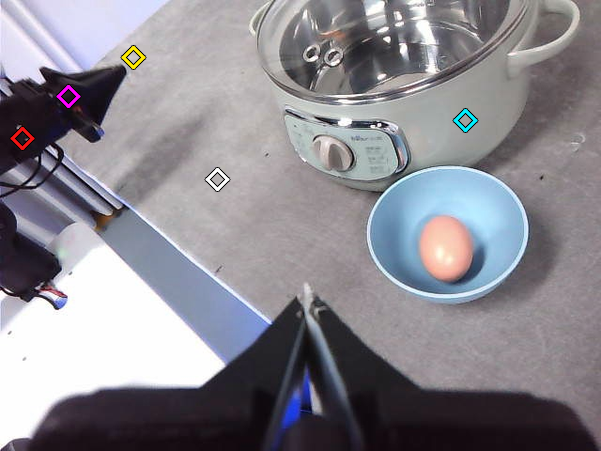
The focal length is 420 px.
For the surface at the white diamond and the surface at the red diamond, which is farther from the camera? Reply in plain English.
The surface at the white diamond is farther.

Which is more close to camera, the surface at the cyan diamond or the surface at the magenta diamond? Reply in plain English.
The surface at the cyan diamond is closer.

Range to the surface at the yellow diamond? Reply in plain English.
Roughly 0.75 meters from the viewpoint.

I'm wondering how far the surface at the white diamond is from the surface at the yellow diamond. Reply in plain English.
Roughly 0.39 meters.

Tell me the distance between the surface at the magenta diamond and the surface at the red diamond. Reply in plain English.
The distance is about 0.06 meters.

